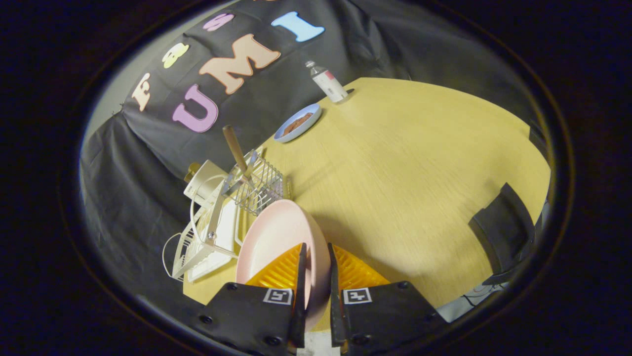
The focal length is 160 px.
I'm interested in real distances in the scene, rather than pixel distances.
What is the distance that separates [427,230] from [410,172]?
81 millimetres

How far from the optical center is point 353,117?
1.099 ft

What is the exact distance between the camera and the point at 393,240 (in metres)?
0.132

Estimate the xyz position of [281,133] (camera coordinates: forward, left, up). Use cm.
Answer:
(55.1, 13.8, 21.2)

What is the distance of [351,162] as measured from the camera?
0.241 metres

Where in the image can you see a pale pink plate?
[276, 238]

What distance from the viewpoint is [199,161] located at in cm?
83.8

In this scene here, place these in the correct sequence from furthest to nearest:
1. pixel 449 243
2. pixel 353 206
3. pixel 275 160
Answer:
pixel 275 160 → pixel 353 206 → pixel 449 243

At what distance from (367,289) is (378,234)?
88mm

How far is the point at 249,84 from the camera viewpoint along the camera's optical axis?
0.609 meters

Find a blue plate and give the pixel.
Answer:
(297, 123)

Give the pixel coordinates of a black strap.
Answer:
[504,228]

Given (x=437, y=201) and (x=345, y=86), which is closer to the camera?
(x=437, y=201)

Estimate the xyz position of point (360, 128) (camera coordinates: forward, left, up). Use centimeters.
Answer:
(28.9, -7.8, 12.4)

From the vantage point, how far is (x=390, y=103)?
0.287 metres

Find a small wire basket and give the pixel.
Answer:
(259, 186)

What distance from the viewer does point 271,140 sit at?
60.9 cm

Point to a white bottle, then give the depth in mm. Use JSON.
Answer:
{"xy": [327, 82], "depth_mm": 374}

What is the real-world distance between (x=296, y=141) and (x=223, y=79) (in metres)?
0.664

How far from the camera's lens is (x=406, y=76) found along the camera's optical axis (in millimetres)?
530

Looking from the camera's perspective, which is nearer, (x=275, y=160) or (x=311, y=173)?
(x=311, y=173)

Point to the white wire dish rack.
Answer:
[205,238]

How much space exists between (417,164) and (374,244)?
0.117 m
